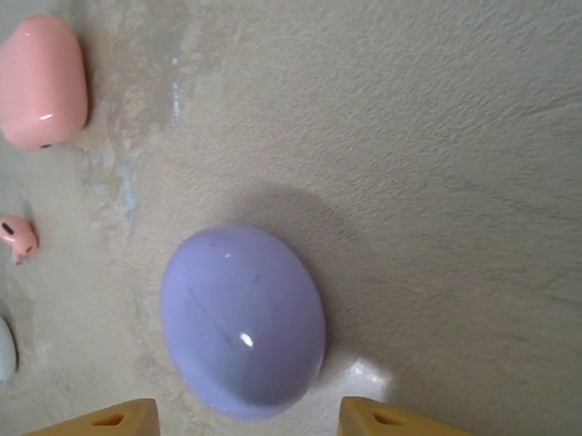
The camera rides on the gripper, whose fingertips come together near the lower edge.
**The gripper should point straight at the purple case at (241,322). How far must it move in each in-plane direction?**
0.002 m left, 0.016 m up

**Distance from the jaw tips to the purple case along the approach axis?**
0.014 m

